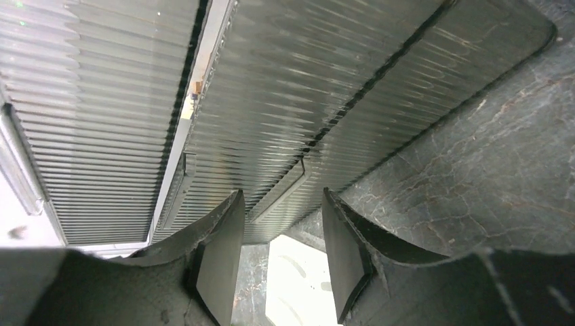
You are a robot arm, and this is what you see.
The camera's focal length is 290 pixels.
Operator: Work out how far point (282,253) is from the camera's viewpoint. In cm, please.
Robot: 26
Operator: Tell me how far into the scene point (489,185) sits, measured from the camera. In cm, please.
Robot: 11
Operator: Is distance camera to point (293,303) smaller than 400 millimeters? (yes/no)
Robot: Yes
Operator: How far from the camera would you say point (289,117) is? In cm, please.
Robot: 12
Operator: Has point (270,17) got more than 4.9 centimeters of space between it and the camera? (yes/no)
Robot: Yes
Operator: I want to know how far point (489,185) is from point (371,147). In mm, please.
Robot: 53
